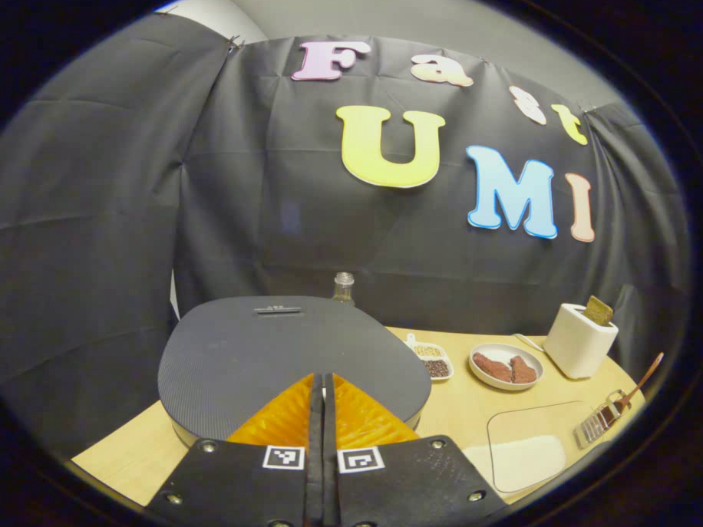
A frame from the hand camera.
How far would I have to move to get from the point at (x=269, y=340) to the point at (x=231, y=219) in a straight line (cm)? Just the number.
65.1
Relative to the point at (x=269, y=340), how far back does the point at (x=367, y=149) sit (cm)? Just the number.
46.2
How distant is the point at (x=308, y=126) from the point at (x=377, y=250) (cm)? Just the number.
50.9
